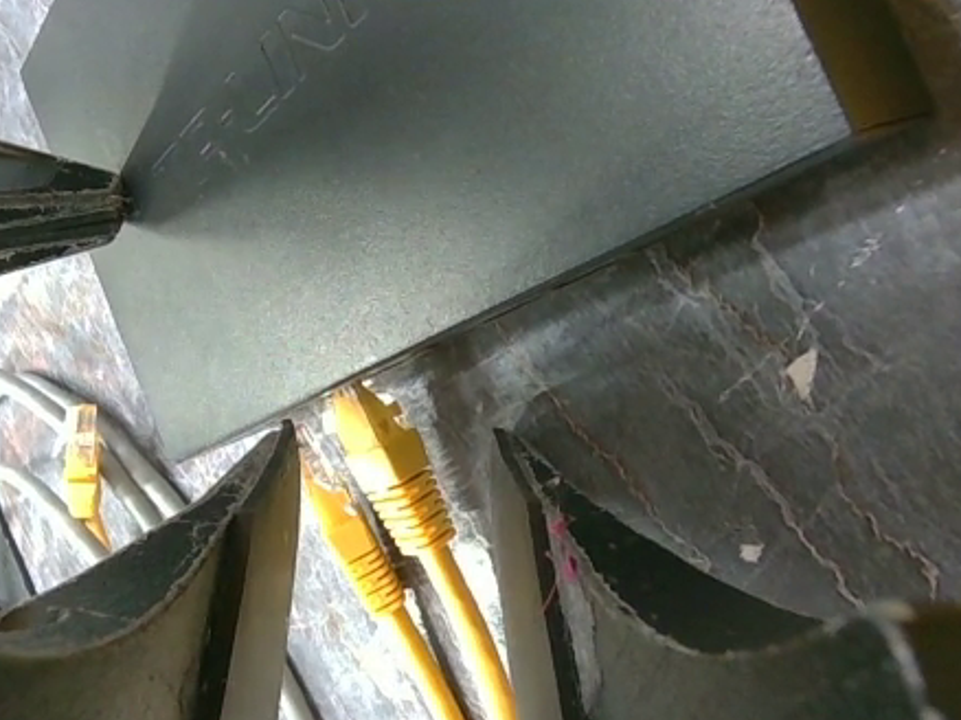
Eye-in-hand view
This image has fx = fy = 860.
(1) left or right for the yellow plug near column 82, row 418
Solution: Left
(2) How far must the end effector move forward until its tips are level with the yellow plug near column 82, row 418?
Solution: 2.2 in
